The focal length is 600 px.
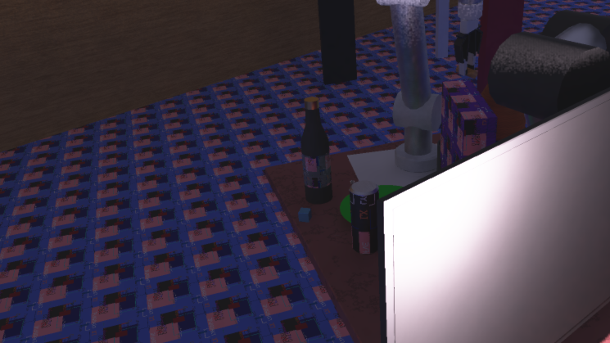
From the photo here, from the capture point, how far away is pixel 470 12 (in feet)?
5.042

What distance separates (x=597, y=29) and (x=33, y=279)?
81.14 inches

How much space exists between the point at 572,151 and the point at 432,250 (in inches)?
8.17

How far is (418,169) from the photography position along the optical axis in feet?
4.554

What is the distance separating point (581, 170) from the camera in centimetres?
62.1

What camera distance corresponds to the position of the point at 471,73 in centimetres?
165.8

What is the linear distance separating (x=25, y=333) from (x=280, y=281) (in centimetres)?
85.5

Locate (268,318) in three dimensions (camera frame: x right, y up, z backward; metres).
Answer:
(-0.117, -0.480, -1.942)

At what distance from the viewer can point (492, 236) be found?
0.552 metres

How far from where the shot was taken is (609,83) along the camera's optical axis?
76.4 centimetres

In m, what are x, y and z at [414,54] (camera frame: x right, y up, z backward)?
(0.230, 0.245, -1.250)

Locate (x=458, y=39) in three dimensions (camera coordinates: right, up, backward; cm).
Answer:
(41.0, 35.3, -159.4)

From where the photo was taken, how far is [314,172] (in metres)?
1.268

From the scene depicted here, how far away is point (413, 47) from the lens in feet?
4.065

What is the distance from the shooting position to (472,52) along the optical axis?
164.8 cm
